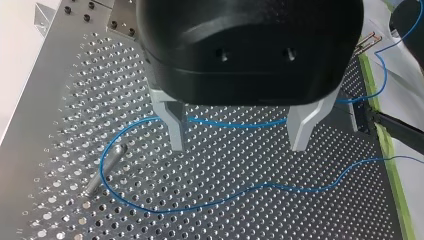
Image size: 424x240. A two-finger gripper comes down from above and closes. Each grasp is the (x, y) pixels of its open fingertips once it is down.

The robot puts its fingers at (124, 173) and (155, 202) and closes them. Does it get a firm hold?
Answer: No

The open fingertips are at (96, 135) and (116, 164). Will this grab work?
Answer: No

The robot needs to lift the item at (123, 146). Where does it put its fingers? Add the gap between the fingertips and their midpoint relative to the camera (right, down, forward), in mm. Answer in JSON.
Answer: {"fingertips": [[103, 138], [135, 166]], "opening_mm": 43, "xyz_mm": [-97, 23, 309]}

